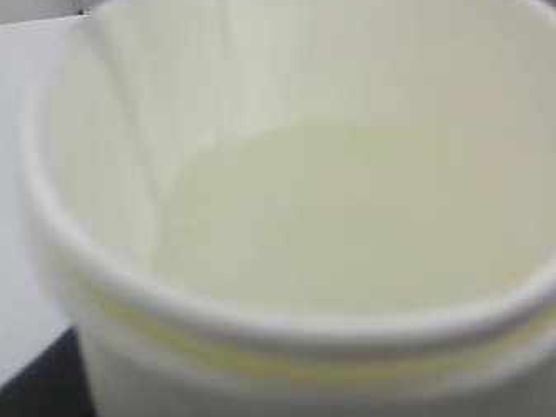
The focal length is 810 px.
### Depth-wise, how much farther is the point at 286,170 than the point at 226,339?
Approx. 53 mm

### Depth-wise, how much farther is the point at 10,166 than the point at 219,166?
Approx. 311 mm

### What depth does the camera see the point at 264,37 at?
Approx. 113 mm

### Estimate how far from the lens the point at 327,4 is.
Approx. 111 mm

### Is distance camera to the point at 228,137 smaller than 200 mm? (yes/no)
Yes

